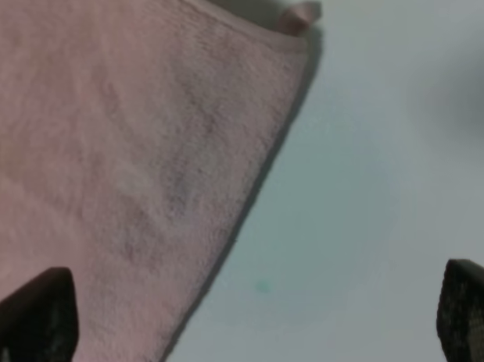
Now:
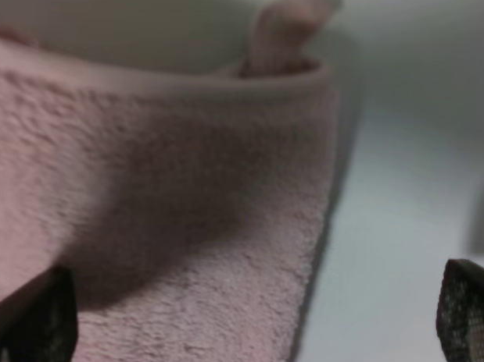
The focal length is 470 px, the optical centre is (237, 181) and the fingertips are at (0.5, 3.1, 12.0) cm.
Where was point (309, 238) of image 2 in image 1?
[275, 122]
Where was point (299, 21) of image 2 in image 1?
[300, 19]
